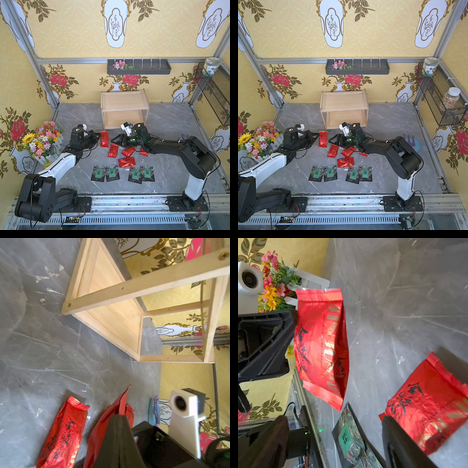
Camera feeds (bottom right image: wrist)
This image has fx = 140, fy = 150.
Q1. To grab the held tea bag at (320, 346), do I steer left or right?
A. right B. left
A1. B

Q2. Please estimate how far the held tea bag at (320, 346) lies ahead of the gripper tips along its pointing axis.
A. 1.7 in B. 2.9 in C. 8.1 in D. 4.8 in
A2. A

